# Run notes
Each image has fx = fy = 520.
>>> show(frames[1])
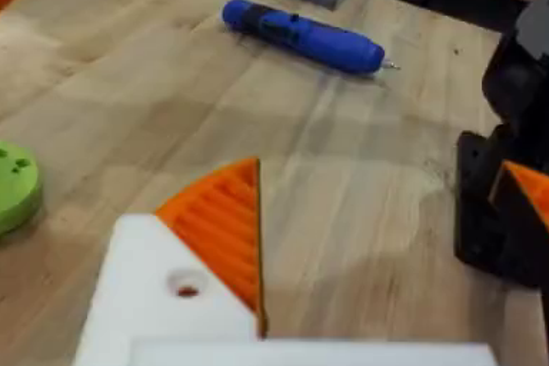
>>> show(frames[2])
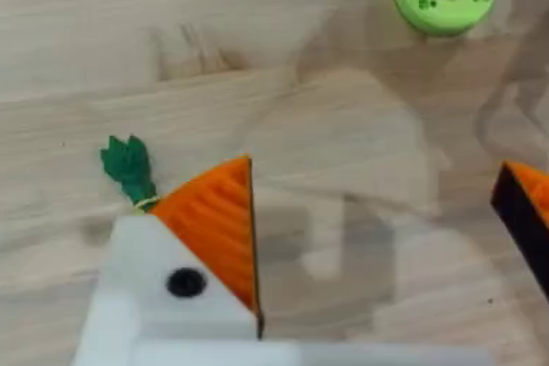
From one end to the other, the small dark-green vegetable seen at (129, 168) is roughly 2 inches.
